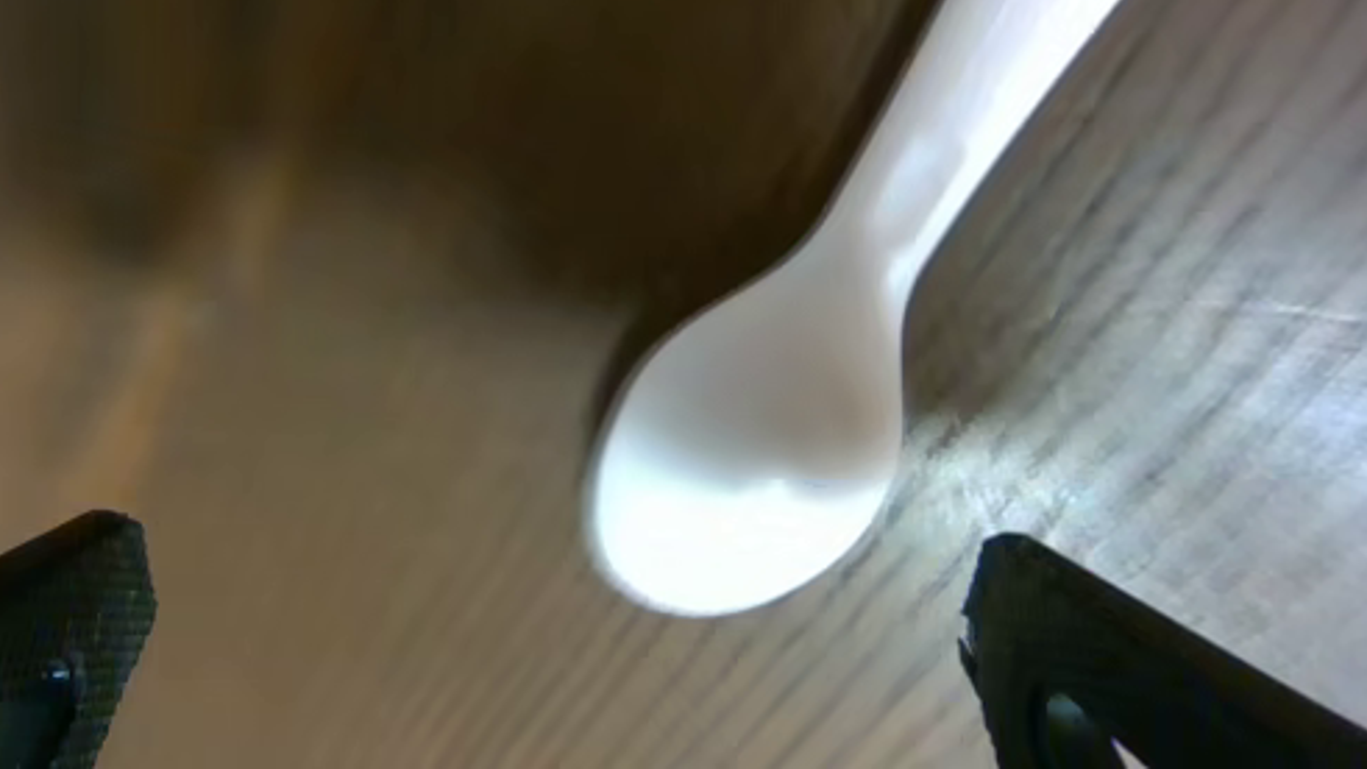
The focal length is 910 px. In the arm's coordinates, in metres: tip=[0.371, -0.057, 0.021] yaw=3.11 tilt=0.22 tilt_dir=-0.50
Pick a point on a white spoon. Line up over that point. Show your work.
White spoon: pixel (747, 458)
Going straight down, the gripper lands at: (589, 470)
Offset right in the image: about 0.020 m
Offset up in the image: about 0.005 m
Image right, in the arm's axes = (cos(yaw), sin(yaw)) = (cos(3.11), sin(3.11)) = (-1.000, 0.032)
Image up, in the arm's axes = (-sin(yaw), cos(yaw)) = (-0.032, -1.000)
Move = offset right * image right + offset up * image up = 0.020 * (-1.000, 0.032) + 0.005 * (-0.032, -1.000) = (-0.020, -0.004) m
New position = tip + move = (0.371, -0.057) + (-0.020, -0.004) = (0.351, -0.061) m
Length of the move = sqrt((-0.020)^2 + (-0.004)^2) = 0.02040 m
Lined up before moving (within 0.02 m)? 0.02040 >= 0.02, so no
